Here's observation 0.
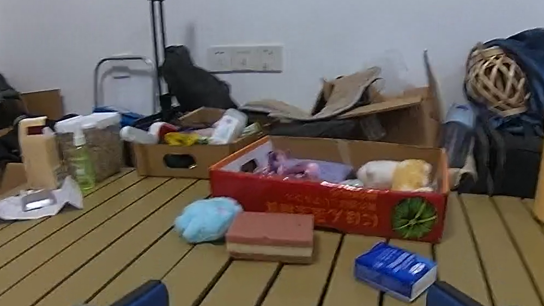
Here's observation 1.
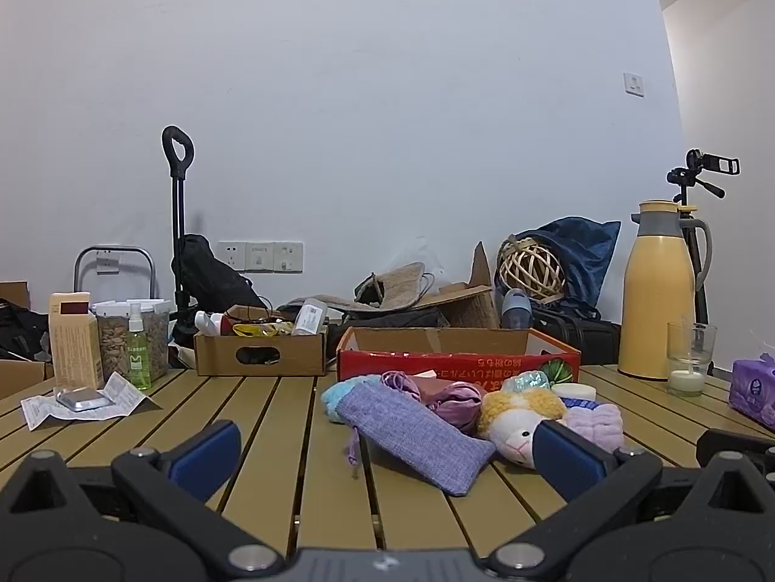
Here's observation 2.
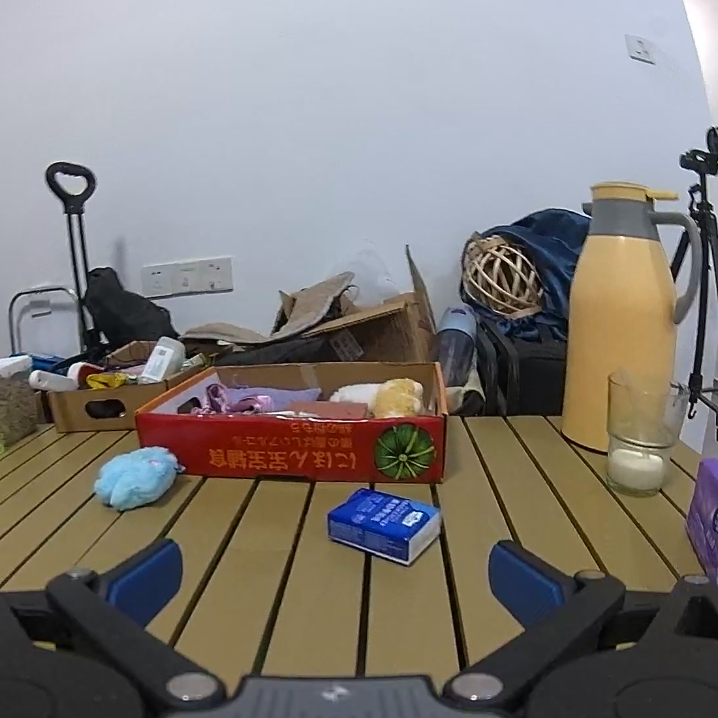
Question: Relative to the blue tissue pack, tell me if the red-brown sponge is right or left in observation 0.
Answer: left

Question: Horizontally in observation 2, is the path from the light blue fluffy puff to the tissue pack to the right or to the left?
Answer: right

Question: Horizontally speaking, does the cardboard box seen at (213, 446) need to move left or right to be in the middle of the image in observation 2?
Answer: right

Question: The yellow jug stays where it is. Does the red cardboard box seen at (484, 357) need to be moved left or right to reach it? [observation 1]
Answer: right

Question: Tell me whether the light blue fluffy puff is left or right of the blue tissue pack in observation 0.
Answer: left

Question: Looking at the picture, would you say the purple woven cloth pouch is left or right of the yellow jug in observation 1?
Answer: left

